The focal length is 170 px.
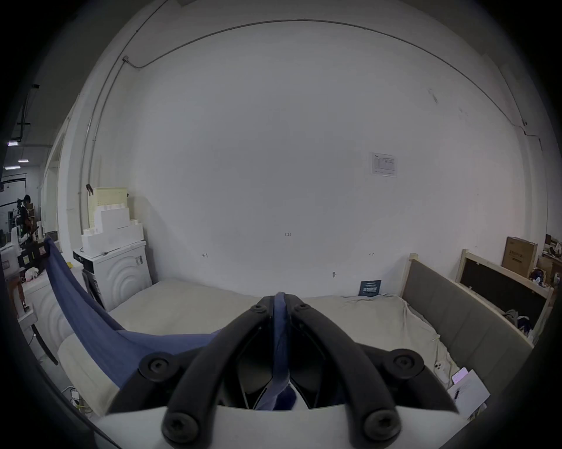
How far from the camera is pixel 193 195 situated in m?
1.152

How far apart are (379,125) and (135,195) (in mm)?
2245

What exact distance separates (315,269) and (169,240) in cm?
122.6

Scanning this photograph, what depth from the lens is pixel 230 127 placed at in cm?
105.2

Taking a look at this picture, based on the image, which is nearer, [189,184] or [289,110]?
[289,110]

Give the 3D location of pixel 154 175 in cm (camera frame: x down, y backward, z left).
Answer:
(-43.7, -116.3, 112.2)

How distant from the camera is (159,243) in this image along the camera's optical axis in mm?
1249

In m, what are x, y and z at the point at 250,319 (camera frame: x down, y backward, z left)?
(0.047, -0.073, 0.015)

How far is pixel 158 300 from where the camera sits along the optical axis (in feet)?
2.913

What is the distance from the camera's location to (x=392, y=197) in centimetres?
101.9

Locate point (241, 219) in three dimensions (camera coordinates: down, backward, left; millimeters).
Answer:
(-37, -1143, 279)

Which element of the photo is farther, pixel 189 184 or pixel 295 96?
pixel 189 184

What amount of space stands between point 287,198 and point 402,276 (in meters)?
1.104

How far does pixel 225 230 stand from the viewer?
116.5cm

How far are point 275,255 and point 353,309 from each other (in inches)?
25.76

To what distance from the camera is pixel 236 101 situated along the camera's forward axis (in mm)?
1015

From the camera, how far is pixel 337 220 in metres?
1.083

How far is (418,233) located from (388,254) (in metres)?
0.322

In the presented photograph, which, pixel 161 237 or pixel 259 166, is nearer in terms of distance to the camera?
pixel 259 166

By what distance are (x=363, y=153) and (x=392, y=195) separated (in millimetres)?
366

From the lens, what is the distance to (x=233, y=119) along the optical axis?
104.1 cm
